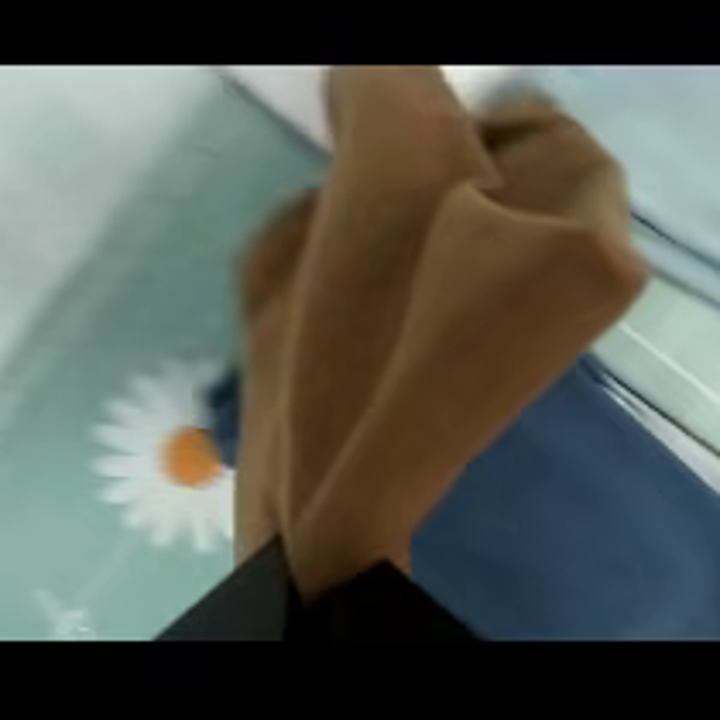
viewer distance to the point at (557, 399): 48.0 cm
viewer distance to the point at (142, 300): 48.4 cm
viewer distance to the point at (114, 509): 49.3 cm
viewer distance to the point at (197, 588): 49.8 cm
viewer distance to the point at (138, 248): 48.2 cm
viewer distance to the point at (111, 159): 47.5 cm
